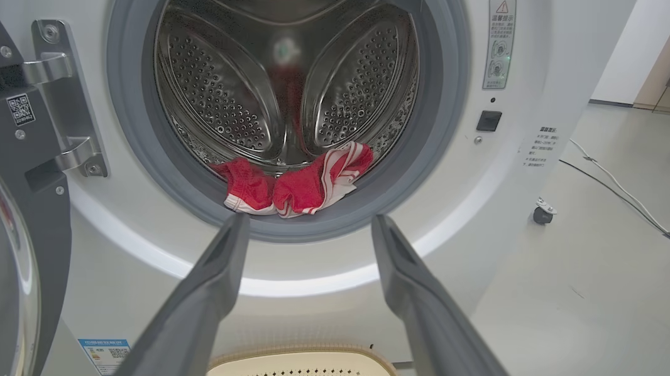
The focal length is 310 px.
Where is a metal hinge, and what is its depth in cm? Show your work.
Position in the image: (51, 72)
Opposite edges: (38, 20), (77, 168)
Size in the image = √((77 − 38)² + (168 − 20)²) = 153 px
True size ≈ 11.9 cm
Distance from the camera = focal length × true size ÷ size in the image = 310 × 11.9 ÷ 153 = 24.1 cm
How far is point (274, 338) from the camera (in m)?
0.427
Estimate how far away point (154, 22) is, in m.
0.240
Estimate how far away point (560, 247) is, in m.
0.892
